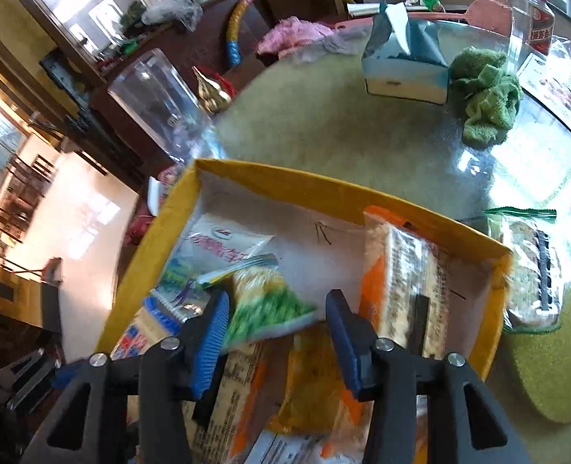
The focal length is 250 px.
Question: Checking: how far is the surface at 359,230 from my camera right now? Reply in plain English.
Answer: Its depth is about 159 millimetres.

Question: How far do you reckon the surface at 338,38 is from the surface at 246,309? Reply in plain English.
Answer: 408 millimetres or so.

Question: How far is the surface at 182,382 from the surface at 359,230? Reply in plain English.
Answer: Estimated: 134 millimetres.

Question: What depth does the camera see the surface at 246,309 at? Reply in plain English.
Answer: It's about 117 millimetres away.

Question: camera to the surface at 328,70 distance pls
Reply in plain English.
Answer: Somewhere near 271 millimetres.

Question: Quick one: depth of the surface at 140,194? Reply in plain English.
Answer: Roughly 329 millimetres from the viewpoint.

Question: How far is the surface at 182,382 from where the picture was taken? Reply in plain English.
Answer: 62 millimetres or so.

